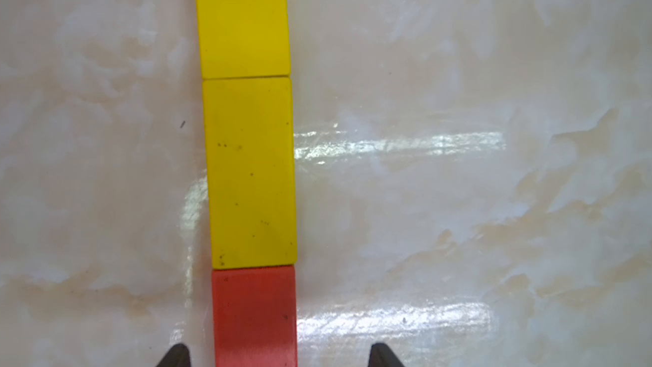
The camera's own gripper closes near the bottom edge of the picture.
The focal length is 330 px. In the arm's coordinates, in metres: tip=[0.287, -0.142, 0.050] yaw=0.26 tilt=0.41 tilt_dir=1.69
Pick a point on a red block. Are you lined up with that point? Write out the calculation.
Red block: at (253, 294)
Going straight down, the gripper lands at: (278, 318)
Error right in the image ~ -0.009 m
Error up in the image ~ 0.009 m
Image right, in the arm's axes = (cos(yaw), sin(yaw)) = (cos(0.26), sin(0.26)) = (0.966, 0.257)
Image up, in the arm's axes = (-sin(yaw), cos(yaw)) = (-0.257, 0.966)
Move = error right * image right + error up * image up = -0.009 * (0.966, 0.257) + 0.009 * (-0.257, 0.966) = (-0.011, 0.006) m
Goal = tip + move = (0.287, -0.142) + (-0.011, 0.006) = (0.276, -0.136) m
Length of the move = sqrt((-0.011)**2 + 0.006**2) = 0.013 m
Lined up (within 0.02 m)? 0.013 < 0.02, so yes
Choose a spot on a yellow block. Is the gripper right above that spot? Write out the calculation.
Yellow block: at (249, 143)
Going straight down, the gripper lands at: (278, 318)
Error right in the image ~ -0.010 m
Error up in the image ~ 0.057 m
Image right, in the arm's axes = (cos(yaw), sin(yaw)) = (cos(0.26), sin(0.26)) = (0.966, 0.257)
Image up, in the arm's axes = (-sin(yaw), cos(yaw)) = (-0.257, 0.966)
Move = error right * image right + error up * image up = -0.010 * (0.966, 0.257) + 0.057 * (-0.257, 0.966) = (-0.024, 0.052) m
Goal = tip + move = (0.287, -0.142) + (-0.024, 0.052) = (0.263, -0.090) m
Length of the move = sqrt((-0.024)**2 + 0.052**2) = 0.057 m
Lined up (within 0.02 m)? 0.057 >= 0.02, so no
